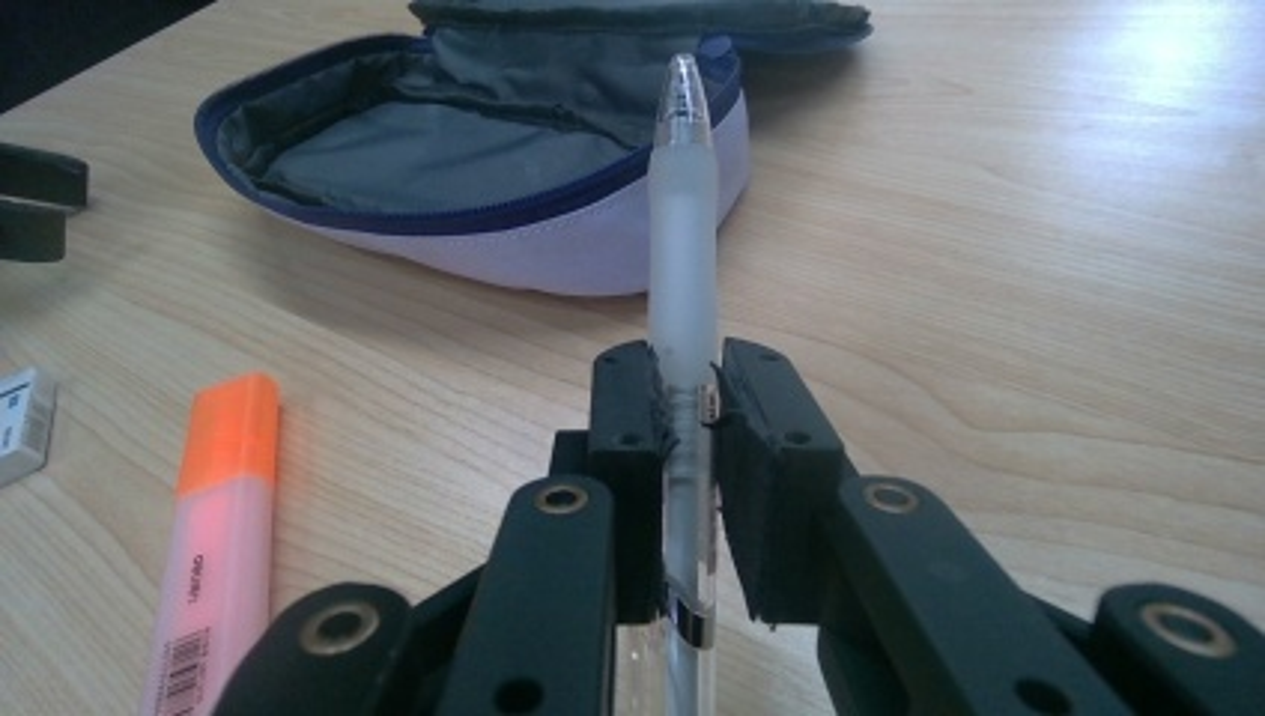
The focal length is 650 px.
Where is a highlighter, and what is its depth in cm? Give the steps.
Pixel: (213, 610)
Opposite edges: (174, 540), (268, 555)
Span in pixels = √((268 − 174)² + (555 − 540)²) = 95 px
True span ≈ 2.4 cm
Distance = focal length × true span ÷ span in pixels = 650 × 2.4 ÷ 95 = 16.4 cm
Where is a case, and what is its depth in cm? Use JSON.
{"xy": [446, 141], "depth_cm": 28.9}
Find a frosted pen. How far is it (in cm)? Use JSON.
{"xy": [681, 156], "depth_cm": 10.0}
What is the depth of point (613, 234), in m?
0.18
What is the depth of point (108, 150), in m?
0.37
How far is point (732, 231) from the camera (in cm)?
22.9
